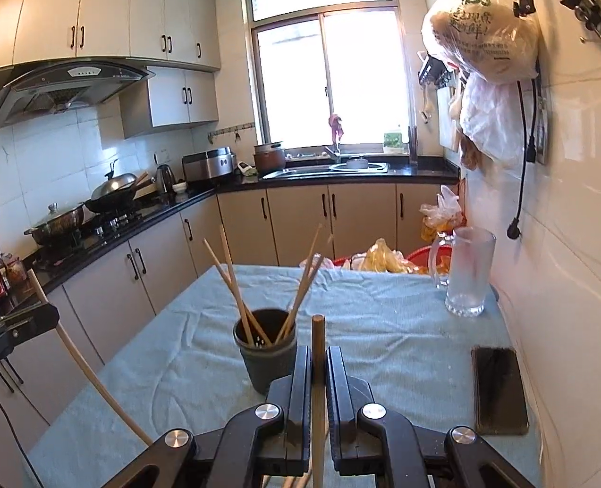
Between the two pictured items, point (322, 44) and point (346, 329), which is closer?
point (346, 329)

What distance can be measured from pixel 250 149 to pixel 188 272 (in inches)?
44.13

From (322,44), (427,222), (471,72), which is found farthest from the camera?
(322,44)

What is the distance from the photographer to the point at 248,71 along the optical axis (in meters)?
1.95

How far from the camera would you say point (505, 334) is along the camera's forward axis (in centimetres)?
39.6

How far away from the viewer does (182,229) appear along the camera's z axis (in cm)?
150.8

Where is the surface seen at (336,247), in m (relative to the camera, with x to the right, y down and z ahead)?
(0.210, 0.018, 1.695)

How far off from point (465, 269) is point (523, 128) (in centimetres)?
38.5

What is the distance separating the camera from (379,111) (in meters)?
1.88

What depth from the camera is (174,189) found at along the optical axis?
6.068 ft

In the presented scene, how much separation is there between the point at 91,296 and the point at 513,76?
58.29 inches

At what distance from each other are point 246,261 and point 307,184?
70.2 centimetres

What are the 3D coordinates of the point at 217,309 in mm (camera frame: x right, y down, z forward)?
(-175, 134, 584)

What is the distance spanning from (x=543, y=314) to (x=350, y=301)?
1.381 feet

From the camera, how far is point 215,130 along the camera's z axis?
2205mm

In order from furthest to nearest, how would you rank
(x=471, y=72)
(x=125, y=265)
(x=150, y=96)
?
(x=150, y=96) > (x=125, y=265) > (x=471, y=72)

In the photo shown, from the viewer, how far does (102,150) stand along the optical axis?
1451mm

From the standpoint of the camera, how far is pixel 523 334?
1.672 ft

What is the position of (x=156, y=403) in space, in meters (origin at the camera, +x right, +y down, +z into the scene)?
(-0.223, 0.235, 0.353)

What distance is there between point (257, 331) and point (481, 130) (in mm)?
672

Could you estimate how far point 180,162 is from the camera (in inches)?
85.63

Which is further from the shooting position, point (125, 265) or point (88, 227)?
point (88, 227)

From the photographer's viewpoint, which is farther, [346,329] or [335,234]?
[335,234]
